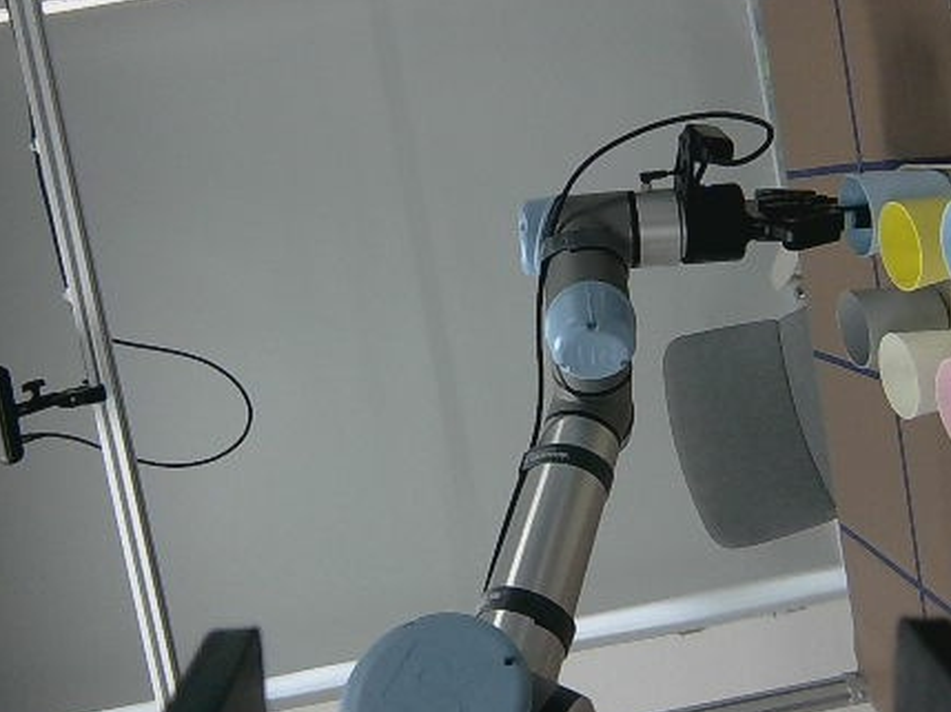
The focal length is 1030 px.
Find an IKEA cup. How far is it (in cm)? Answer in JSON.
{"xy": [914, 258], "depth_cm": 84.3}
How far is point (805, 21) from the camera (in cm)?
118.9
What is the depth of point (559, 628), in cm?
78.7
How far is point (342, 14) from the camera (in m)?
2.491
